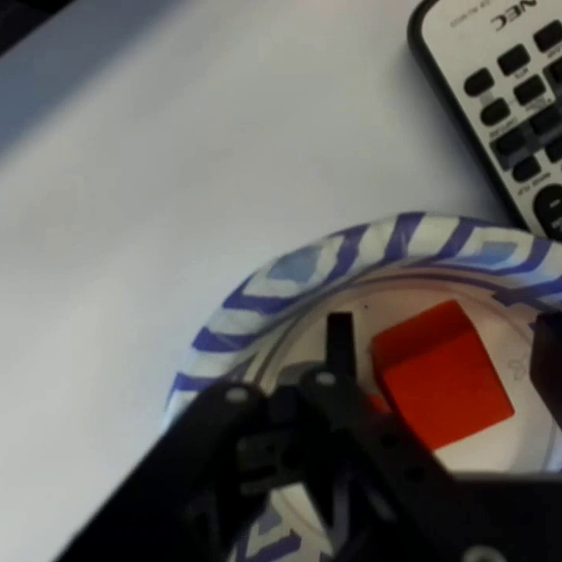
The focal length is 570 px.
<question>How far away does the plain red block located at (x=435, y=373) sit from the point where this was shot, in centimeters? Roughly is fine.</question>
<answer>Around 17 cm.</answer>
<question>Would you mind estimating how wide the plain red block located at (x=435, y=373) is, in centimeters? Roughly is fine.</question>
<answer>Around 3 cm across.</answer>
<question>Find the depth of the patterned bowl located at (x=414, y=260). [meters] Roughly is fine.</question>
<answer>Approximately 0.15 m.</answer>
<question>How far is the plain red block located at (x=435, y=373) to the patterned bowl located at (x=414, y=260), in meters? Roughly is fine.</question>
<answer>They're about 0.04 m apart.</answer>
